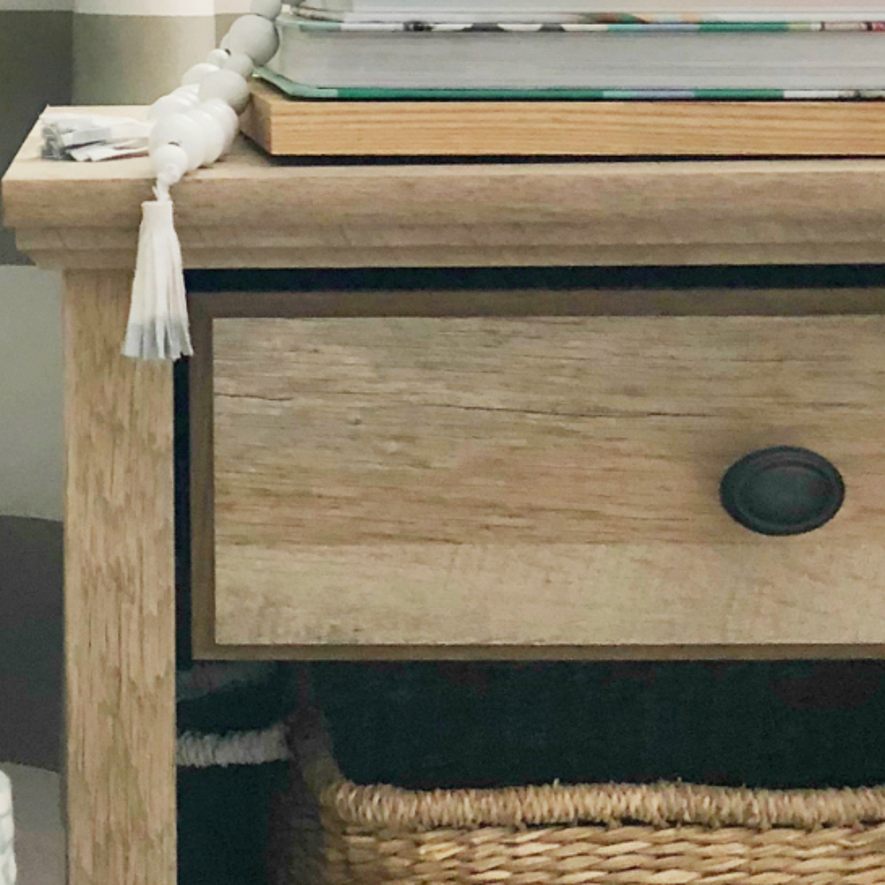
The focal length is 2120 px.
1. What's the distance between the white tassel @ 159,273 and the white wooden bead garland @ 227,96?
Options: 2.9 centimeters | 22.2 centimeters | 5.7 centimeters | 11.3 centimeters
11.3 centimeters
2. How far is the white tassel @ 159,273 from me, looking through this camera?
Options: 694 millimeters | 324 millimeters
694 millimeters
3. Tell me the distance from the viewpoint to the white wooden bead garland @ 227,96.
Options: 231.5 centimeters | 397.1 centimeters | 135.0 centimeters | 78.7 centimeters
78.7 centimeters
